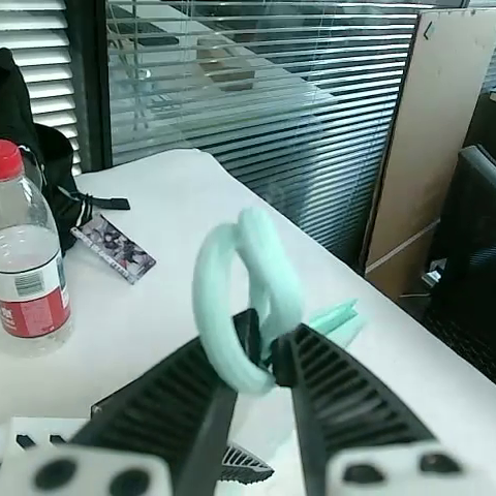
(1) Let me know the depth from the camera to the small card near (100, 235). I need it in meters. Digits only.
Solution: 0.575
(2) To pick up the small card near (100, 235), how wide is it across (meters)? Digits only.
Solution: 0.038
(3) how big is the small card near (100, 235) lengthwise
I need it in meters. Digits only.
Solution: 0.096
